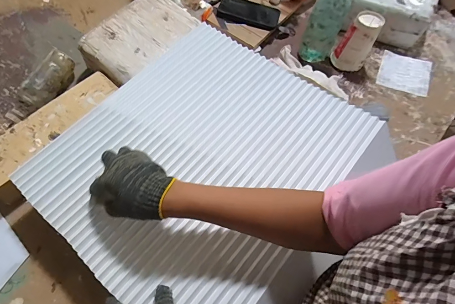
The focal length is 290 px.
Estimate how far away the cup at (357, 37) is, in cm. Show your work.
Endpoints: (372, 11), (340, 70)
Physical span ≈ 17.0 cm
Span in the image = √((372 − 340)² + (70 − 11)²) = 67 px
Depth = focal length × physical span ÷ span in the image = 290 × 17.0 ÷ 67 = 73.6 cm
